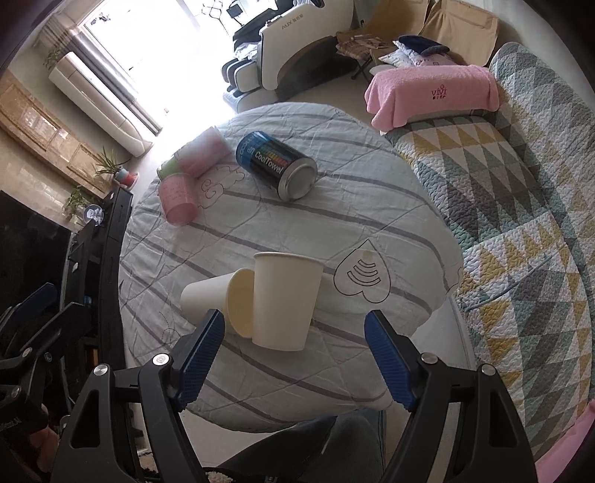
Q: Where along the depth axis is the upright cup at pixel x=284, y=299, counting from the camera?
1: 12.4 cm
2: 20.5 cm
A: 2
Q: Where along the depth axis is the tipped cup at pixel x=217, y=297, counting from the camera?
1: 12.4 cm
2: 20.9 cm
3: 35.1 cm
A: 2
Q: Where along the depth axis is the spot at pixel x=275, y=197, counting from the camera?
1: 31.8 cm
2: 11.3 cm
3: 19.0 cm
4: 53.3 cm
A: 1
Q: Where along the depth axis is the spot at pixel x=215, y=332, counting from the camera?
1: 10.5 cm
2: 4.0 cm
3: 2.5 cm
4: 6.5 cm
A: 1
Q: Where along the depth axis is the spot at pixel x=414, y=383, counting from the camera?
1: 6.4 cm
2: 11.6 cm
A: 1
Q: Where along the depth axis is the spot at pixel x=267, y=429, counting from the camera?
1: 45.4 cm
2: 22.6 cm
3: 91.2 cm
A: 2
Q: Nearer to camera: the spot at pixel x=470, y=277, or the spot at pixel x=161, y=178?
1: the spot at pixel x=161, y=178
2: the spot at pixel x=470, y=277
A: 1
